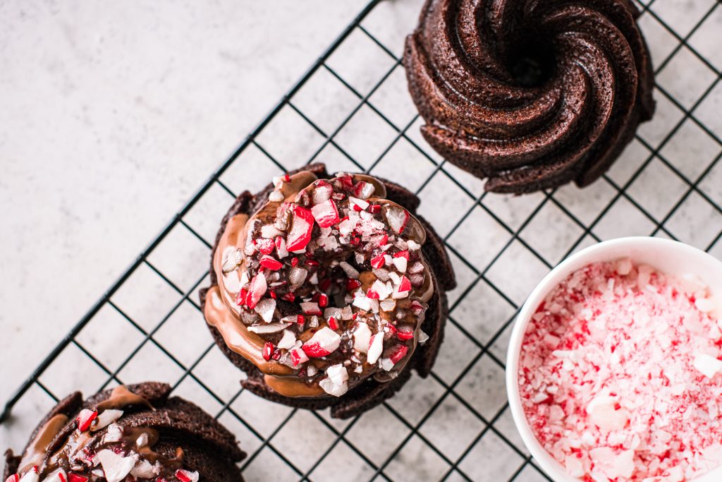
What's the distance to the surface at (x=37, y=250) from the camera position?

49.5 centimetres, roughly.

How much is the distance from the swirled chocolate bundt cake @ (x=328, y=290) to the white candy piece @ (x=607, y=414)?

12.0 centimetres or so.

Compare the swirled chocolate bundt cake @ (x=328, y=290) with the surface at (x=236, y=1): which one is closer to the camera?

The swirled chocolate bundt cake @ (x=328, y=290).

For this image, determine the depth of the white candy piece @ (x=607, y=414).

Close to 39.9 centimetres.

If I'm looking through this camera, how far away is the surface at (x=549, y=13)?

41.2 centimetres, roughly.

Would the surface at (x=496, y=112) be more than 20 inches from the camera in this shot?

No

